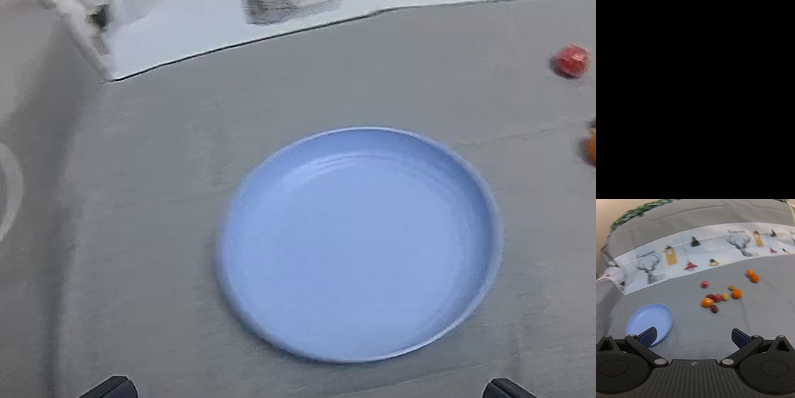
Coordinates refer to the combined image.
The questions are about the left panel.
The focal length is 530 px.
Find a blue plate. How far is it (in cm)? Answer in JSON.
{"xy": [251, 213], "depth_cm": 40.7}
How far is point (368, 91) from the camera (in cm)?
48.2
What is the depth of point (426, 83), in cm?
47.7
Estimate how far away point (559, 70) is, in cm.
46.3
